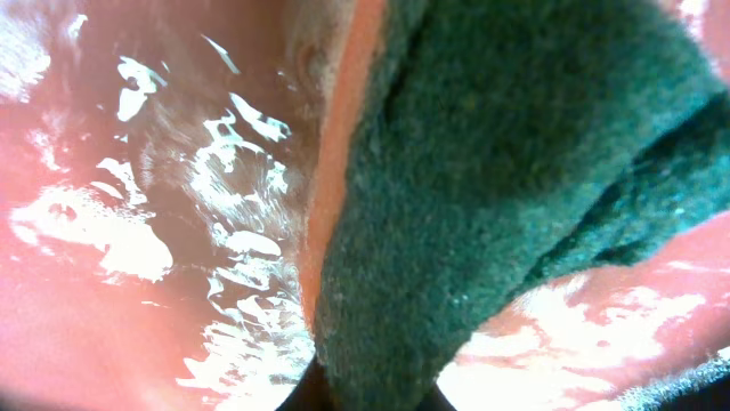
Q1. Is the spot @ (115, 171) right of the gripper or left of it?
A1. left

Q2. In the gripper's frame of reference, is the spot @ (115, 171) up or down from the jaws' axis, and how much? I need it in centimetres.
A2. up: 4.6 cm

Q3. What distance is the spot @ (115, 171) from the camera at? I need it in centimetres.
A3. approximately 7.4 cm

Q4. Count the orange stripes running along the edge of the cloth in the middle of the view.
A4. One orange stripe.

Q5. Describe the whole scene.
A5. A close-up view shows a folded, fuzzy dark green cloth with an orange edge, hanging or held over a glossy pinkish-red surface. Bright white reflections are scattered across the shiny surface, and dark shapes show at the bottom of the view. The image is somewhat blurry.

